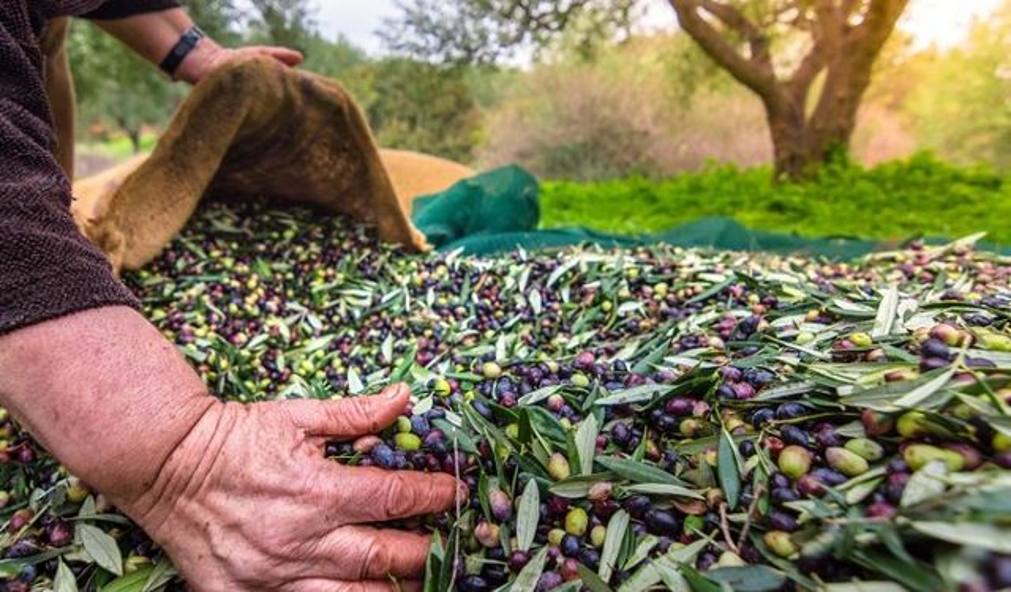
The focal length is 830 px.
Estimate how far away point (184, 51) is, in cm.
166.4
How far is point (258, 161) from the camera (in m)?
1.695
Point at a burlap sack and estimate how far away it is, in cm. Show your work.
Position in the image: (258, 161)
Edges: (75, 187), (469, 171)
Apparent span = sqrt((469 - 75)^2 + (187 - 171)^2) = 394 px
Physical span: about 75.0 cm
Depth = focal length * physical span / apparent span = 830 * 75.0 / 394 = 158.0 cm
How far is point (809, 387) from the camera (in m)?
0.909
